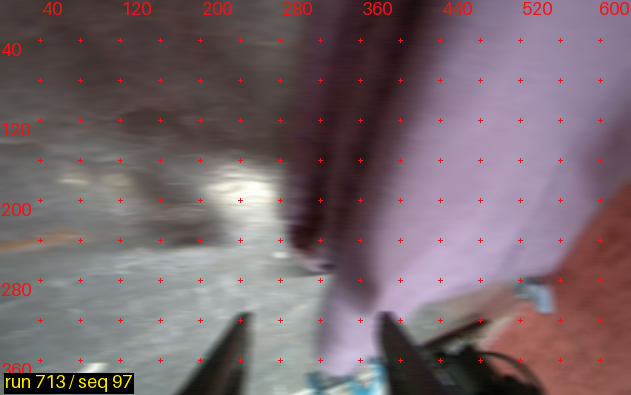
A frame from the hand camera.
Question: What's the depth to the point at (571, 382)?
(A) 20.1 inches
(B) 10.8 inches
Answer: A

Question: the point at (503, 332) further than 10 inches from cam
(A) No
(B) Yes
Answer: B

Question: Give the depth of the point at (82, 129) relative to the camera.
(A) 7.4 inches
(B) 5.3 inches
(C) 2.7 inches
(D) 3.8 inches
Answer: C

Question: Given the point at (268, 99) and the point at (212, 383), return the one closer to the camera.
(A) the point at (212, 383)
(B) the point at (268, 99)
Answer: A

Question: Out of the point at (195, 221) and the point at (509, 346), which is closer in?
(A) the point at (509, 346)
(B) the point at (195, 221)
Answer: B

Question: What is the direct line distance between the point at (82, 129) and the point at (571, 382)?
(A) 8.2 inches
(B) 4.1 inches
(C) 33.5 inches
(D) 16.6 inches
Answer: C

